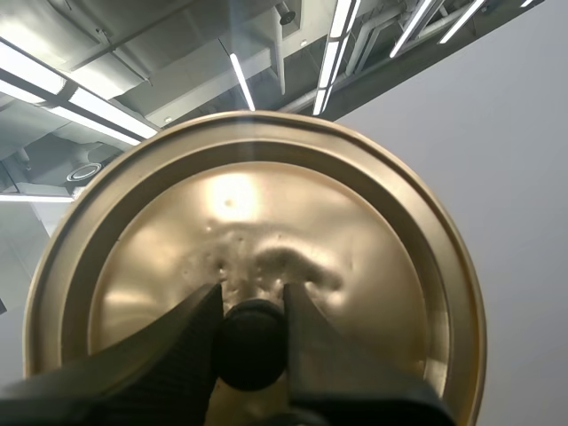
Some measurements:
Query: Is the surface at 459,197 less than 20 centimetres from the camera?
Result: nope
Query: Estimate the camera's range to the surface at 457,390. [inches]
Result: 5.2 inches
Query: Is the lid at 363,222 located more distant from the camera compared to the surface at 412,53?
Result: nope
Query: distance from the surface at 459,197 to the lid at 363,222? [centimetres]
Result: 32.0 centimetres
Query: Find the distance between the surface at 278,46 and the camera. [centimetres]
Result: 282.9 centimetres
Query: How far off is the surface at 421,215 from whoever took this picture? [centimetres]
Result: 13.5 centimetres
